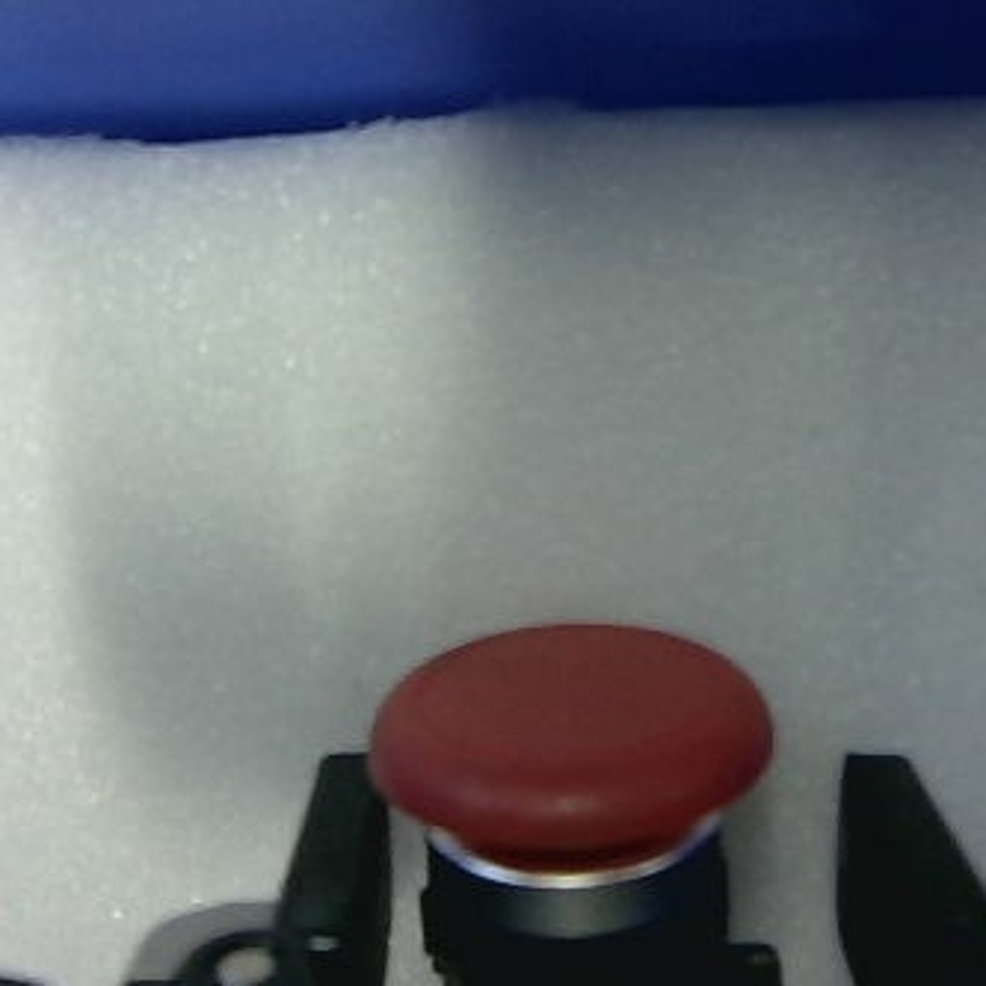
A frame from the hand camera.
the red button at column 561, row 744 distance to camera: 12.2 cm
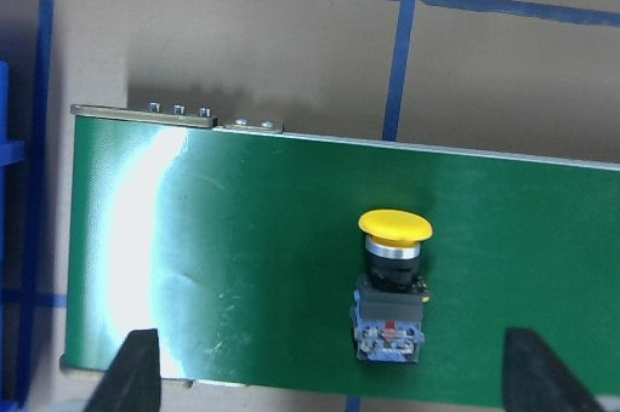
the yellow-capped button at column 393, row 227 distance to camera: 31.1 cm
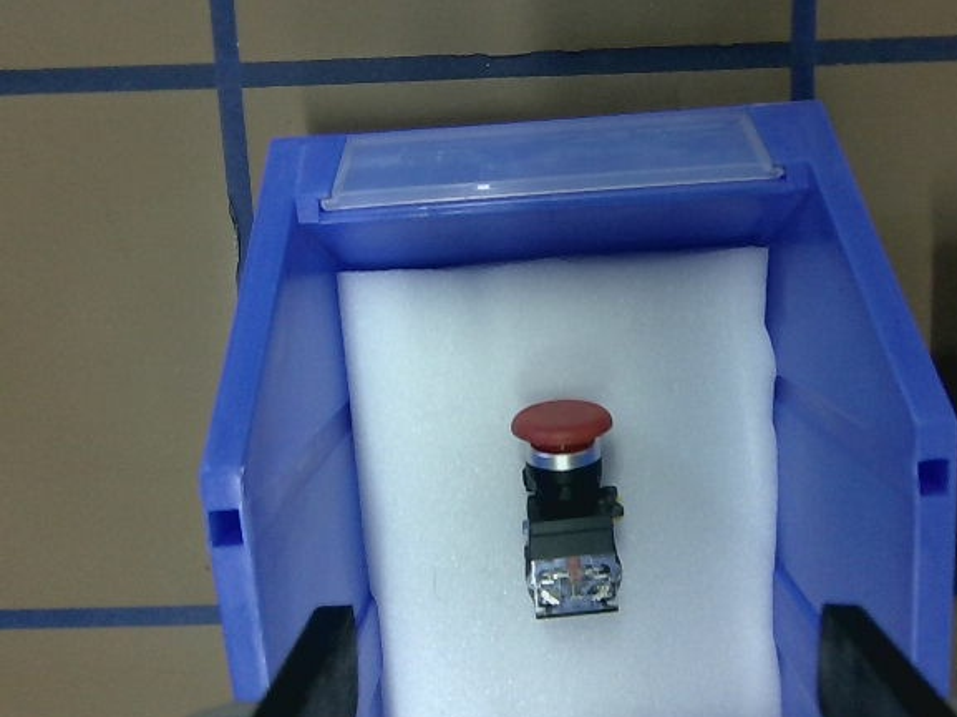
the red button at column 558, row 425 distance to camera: 27.7 cm
